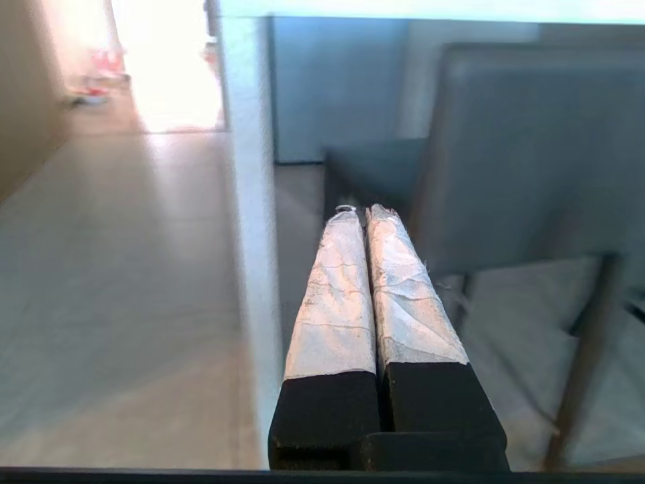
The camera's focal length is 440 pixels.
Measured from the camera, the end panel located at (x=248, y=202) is 19 in away.
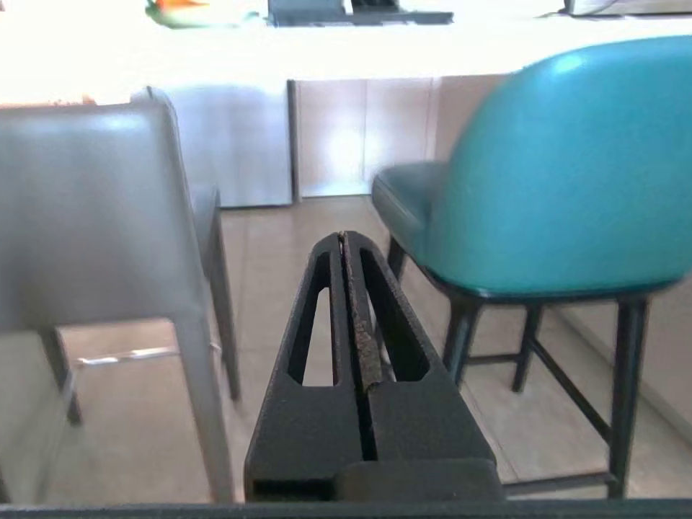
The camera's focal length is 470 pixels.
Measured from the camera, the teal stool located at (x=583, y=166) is 20 in away.
